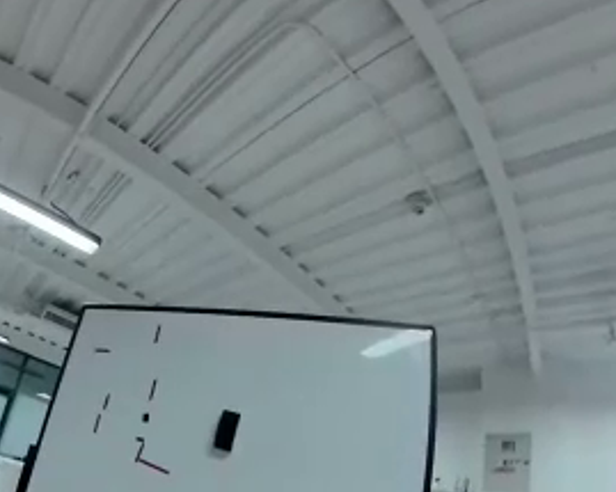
<question>From this vantage point, how far off is the eraser at [225, 433] in cm? No need to be exact.</question>
<answer>83 centimetres.</answer>
<question>distance from camera to the surface at [19, 438] in cm? No need to be exact.</question>
<answer>314 centimetres.</answer>
<question>the depth at the surface at [49, 252] in cm? No need to be exact.</question>
<answer>282 centimetres.</answer>
<question>Estimate the camera's range to the surface at [342, 143]. (in cm) No need to be exact.</question>
<answer>212 centimetres.</answer>
<question>Could you tell me how far apart the surface at [182, 449] and the eraser at [225, 433] really are in cm? No need to be exact.</question>
<answer>14 centimetres.</answer>
<question>What's the 3D distance the surface at [5, 275] to the surface at [49, 252] in cm? No need to be exact.</question>
<answer>109 centimetres.</answer>
<question>What's the distance from my viewpoint to the surface at [424, 310] in cm? No need to be exact.</question>
<answer>343 centimetres.</answer>
<question>I need the actual distance from the surface at [19, 438] to the surface at [424, 310], not the on-screen one. (in cm) No need to be exact.</question>
<answer>541 centimetres.</answer>
